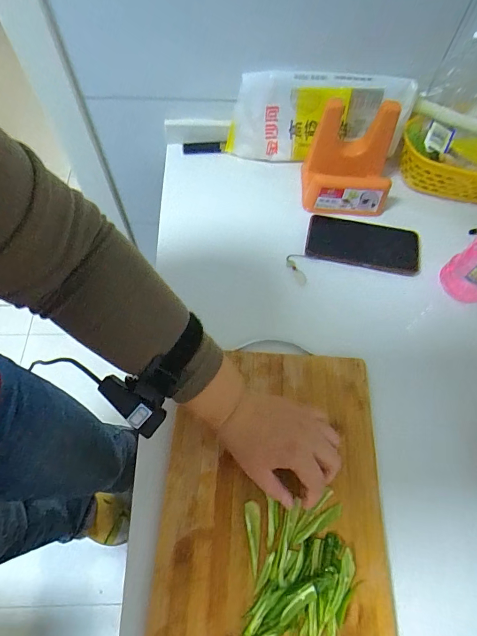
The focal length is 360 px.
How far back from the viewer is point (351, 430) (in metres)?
0.41

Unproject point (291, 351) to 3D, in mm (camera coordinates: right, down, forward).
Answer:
(67, 42, 454)

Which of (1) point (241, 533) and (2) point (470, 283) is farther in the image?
(2) point (470, 283)

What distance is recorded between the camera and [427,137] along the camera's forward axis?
0.53 meters

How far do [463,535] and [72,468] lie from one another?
1.755ft

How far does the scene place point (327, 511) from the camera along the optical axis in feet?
1.22

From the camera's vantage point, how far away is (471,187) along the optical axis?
0.53 meters

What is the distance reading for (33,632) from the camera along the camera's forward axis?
930 millimetres

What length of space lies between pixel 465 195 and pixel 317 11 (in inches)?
13.86

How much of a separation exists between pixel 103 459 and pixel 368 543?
47.1 cm

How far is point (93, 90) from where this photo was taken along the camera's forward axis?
1.903 ft

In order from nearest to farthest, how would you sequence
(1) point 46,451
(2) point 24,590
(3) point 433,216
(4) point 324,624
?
1. (4) point 324,624
2. (1) point 46,451
3. (3) point 433,216
4. (2) point 24,590

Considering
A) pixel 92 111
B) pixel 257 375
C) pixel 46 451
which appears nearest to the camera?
pixel 257 375

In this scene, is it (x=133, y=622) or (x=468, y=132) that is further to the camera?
(x=468, y=132)

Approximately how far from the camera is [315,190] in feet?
1.74

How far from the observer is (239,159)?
1.965ft

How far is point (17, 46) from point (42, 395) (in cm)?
52.9

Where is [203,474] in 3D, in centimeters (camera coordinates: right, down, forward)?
(-3.7, 16.8, 38.7)

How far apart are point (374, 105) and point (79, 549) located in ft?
4.08

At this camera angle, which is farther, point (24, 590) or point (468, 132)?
point (24, 590)

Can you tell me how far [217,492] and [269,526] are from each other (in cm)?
6.2

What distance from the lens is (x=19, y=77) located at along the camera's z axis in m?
0.59

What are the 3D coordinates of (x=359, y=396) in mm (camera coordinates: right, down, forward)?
(143, 92, 423)
